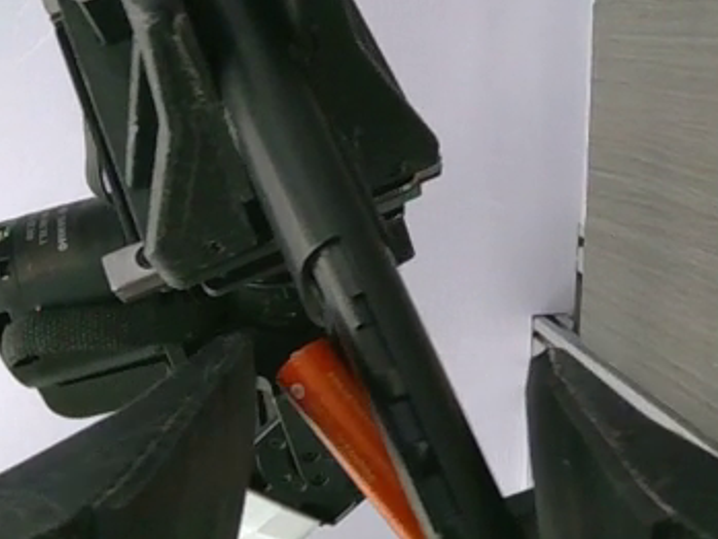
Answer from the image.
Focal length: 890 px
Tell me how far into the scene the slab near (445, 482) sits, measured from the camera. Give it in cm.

About 11.1 centimetres from the camera.

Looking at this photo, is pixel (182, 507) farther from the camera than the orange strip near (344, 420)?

No

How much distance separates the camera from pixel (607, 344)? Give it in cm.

Approximately 64.7 centimetres.

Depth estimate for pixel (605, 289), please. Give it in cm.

It's roughly 64.4 centimetres from the lens.

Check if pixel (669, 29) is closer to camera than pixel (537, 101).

Yes

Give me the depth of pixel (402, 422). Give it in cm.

Close to 11.4 centimetres.

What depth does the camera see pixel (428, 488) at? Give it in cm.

11.2 centimetres.

